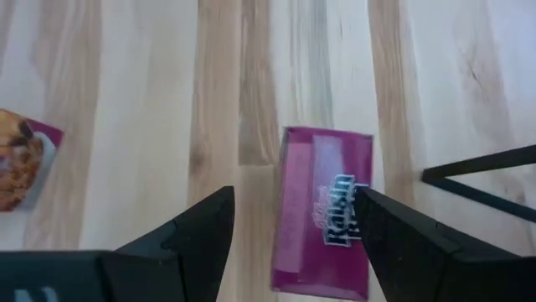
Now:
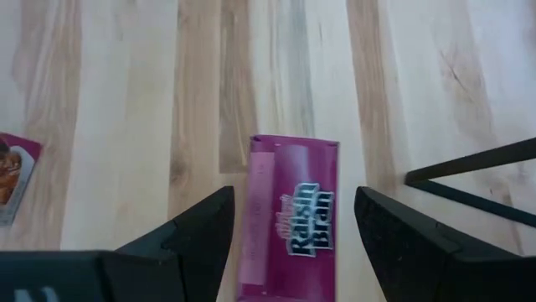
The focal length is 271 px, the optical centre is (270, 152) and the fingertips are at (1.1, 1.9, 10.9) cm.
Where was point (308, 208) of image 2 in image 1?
[344, 199]
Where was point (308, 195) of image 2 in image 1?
[344, 187]
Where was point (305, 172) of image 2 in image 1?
[340, 164]
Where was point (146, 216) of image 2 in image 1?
[165, 204]
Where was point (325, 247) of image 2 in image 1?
[358, 238]
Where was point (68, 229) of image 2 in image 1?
[89, 217]
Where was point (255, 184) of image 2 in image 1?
[292, 174]
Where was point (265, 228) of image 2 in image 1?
[302, 218]
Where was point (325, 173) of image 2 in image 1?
[359, 165]
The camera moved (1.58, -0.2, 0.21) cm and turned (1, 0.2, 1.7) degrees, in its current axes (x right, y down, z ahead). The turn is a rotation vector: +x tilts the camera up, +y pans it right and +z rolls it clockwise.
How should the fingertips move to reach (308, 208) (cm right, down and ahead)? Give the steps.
Same point in image 1: (344, 199)
Lens distortion: small
Without the rotation = (344, 199) rotated by (-1, -0.2, -1.7) degrees = (345, 202)
Disparity in x = 345 - 308 = 37 px
Pixels from centre = 345 - 270 = 75 px
Depth = (focal length × move right - pixels from centre × move ahead) / disparity = (271 × 1.58 - 75 × 0.21) / 37 = (428.18 - 15.75) / 37 = 412.43 / 37 = 11.1 cm
Right of the camera = (x - centre x) × depth / focal length = (308 - 270) × 11.1 / 271 = 1.6 cm
Down from the camera = (y - centre y) × depth / focal length = (208 - 152) × 11.1 / 271 = 2.3 cm
Offset = (right, down, depth) - fingertips = (1.6, 2.3, 11.1) - (1.1, 1.9, 10.9) = (0.5, 0.4, 0.2) cm
If I closed now, would that point be between the fingertips? yes
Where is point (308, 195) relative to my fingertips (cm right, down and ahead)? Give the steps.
Same point in image 1: (344, 187)
Lens distortion: small
Without the rotation = (344, 187) rotated by (-1, -0.2, -1.7) degrees = (344, 190)
Disparity in x = 344 - 308 = 36 px
Pixels from centre = 344 - 270 = 74 px
Depth = (focal length × move right - pixels from centre × move ahead) / disparity = (271 × 1.58 - 74 × 0.21) / 36 = (428.18 - 15.54) / 36 = 412.64 / 36 = 11.5 cm
Right of the camera = (x - centre x) × depth / focal length = (308 - 270) × 11.5 / 271 = 1.6 cm
Down from the camera = (y - centre y) × depth / focal length = (195 - 152) × 11.5 / 271 = 1.8 cm
Offset = (right, down, depth) - fingertips = (1.6, 1.8, 11.5) - (1.1, 1.9, 10.9) = (0.5, -0.1, 0.6) cm
If I closed now, would that point be between the fingertips? yes
